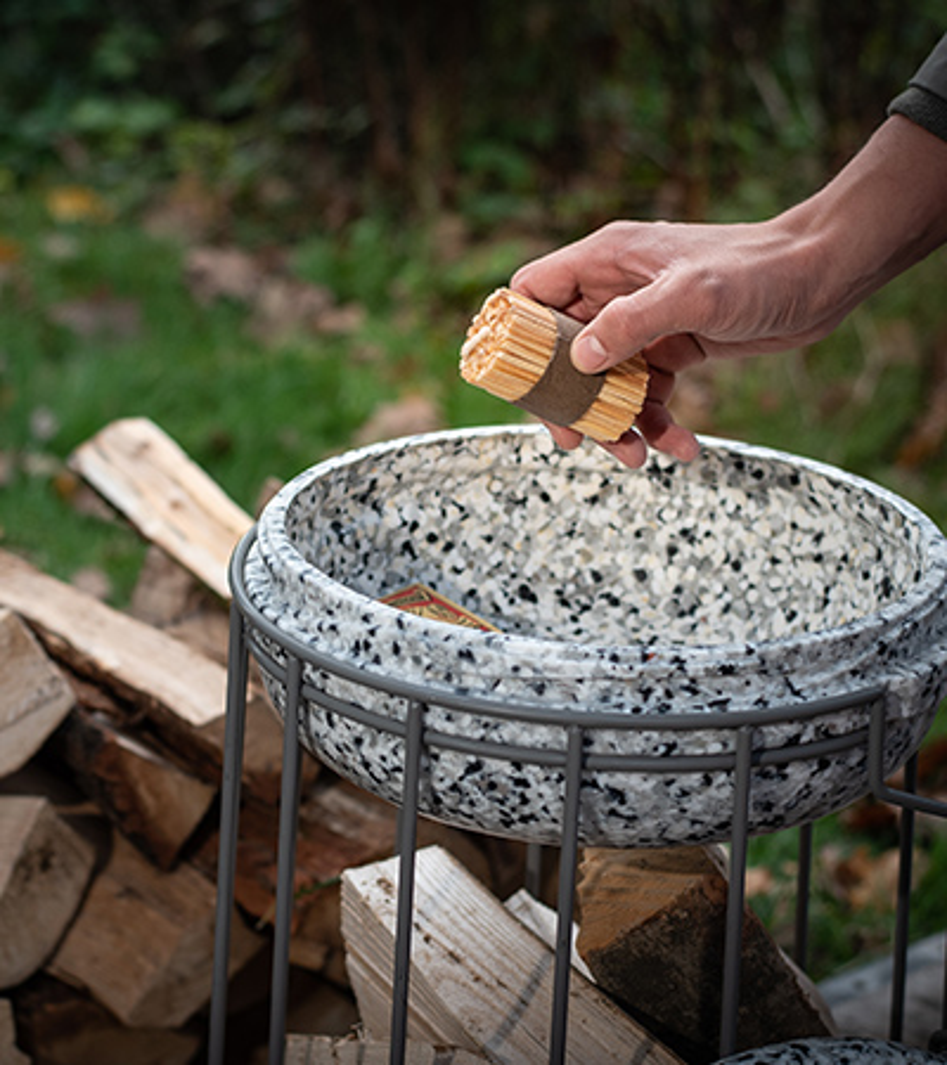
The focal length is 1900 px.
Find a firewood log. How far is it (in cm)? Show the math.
Pixel: (147, 940)
Edges: (74, 921), (240, 966)
Apparent span = sqrt((240 - 74)^2 + (966 - 921)^2) = 172 px
Real span: about 8.0 cm
Distance from the camera = focal length * real span / apparent span = 1900 * 8.0 / 172 = 88.4 cm
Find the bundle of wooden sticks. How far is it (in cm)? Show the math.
Pixel: (548, 368)
Edges: (472, 323), (635, 417)
Apparent span = sqrt((635 - 472)^2 + (417 - 323)^2) = 188 px
Real span: about 7.0 cm
Distance from the camera = focal length * real span / apparent span = 1900 * 7.0 / 188 = 70.7 cm
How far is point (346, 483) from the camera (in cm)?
76.7
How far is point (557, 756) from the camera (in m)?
0.62
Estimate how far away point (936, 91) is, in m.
0.73
